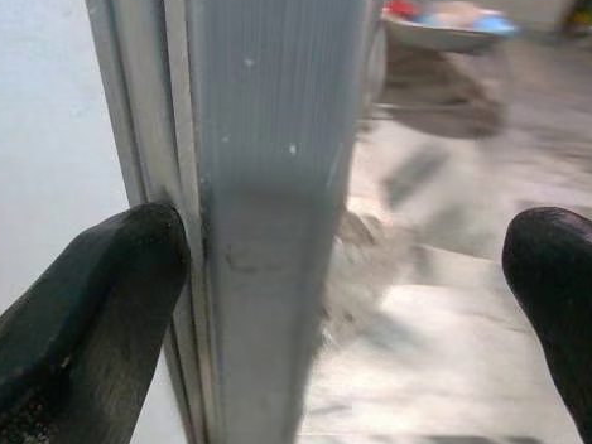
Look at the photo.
Say which is more distant from the camera: the spot at [279, 158] or the spot at [202, 334].
Answer:
spot at [202, 334]
How far away from the viewer does the spot at [260, 93] sit? Measure in inches. Leave out the unit.
Answer:
3.1
How far back from the lens is the spot at [129, 419]? Measure in inches. Leave out the unit.
Answer:
3.2
At what distance from the camera does the spot at [272, 186] appear? Measure in inches. Leave out the unit.
Answer:
3.6
Give the depth of the spot at [107, 223] relative to the camera. Measure in inches. Leave out the unit.
Answer:
3.3
What is the distance between the camera and the spot at [529, 303]? Measure in inches. Leave out the unit.
Answer:
3.7
Tell me how far it is between the spot at [202, 334] and the spot at [279, 158]. Measure in inches. Leave out the unit.
Answer:
2.1
